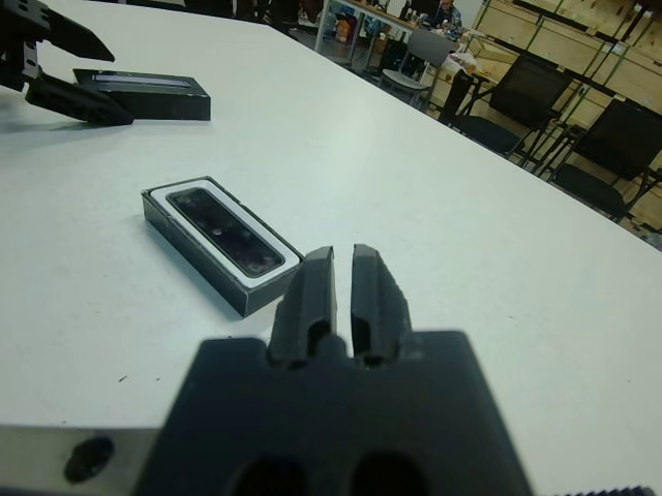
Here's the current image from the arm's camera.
- Say how far the spot at (163, 143) is from the spot at (113, 304). Report lengths in inches. Round it. Digits only.
= 7
- Say how far the spot at (182, 277) is from the spot at (561, 181). Report lengths in inches. Round it. Digits only.
= 91
- Say how far the spot at (335, 113) is from the spot at (493, 26). Report lengths in inches. Round it. Digits only.
= 119
- Which is farther out, the spot at (561, 181) or the spot at (182, 277)?
= spot at (561, 181)
- which is nearer, the spot at (493, 26) or the spot at (335, 113)
= spot at (335, 113)
- Depth to the spot at (113, 304), please. Report lengths in inches. Round it. Digits only.
= 6
- Estimate how far from the lens the spot at (115, 250) is. Report lengths in inches. Round it. Digits only.
= 7
- If I'm looking through this camera, how far away is the spot at (163, 143) (inches)? Round it. Digits only.
= 11
